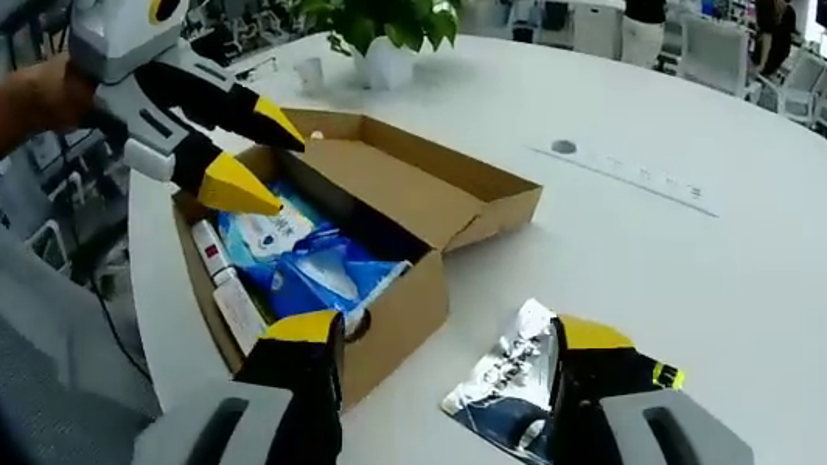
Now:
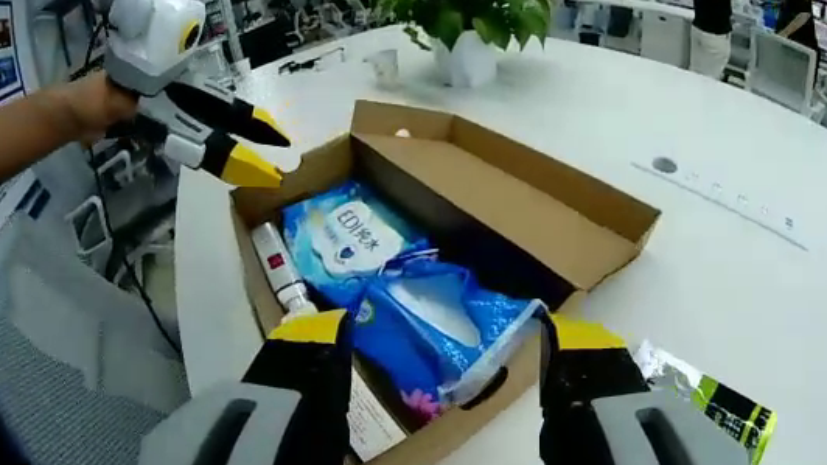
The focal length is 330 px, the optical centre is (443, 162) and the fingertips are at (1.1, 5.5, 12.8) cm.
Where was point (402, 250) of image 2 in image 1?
[310, 232]
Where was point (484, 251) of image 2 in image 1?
[370, 227]
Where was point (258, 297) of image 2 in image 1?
[200, 286]
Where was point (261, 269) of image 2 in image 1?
[200, 259]
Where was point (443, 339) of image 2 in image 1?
[330, 295]
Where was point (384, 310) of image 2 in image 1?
[290, 278]
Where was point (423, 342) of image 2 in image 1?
[317, 299]
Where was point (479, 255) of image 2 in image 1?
[370, 232]
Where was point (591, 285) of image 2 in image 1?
[451, 247]
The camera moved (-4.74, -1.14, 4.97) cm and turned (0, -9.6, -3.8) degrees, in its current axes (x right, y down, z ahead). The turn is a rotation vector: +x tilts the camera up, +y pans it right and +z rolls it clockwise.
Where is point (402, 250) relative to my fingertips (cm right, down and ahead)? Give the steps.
In image 1: (310, 232)
Lens distortion: too large to triangulate
Estimated depth ≈ 27.2 cm
Right of the camera ≈ -3.5 cm
Down from the camera ≈ 7.4 cm
From the fingertips = (right, down, depth) − fingertips = (-3.5, 7.4, 27.2) − (1.1, 5.5, 12.8) = (-4.6, 1.9, 14.4) cm
Would the fingertips close on that exact spot? no
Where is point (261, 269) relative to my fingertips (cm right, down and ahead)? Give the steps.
In image 1: (200, 259)
Lens distortion: too large to triangulate
Estimated depth ≈ 25.1 cm
Right of the camera ≈ -16.2 cm
Down from the camera ≈ 9.5 cm
From the fingertips = (right, down, depth) − fingertips = (-16.2, 9.5, 25.1) − (1.1, 5.5, 12.8) = (-17.3, 4.0, 12.3) cm
Would the fingertips close on that exact spot? no
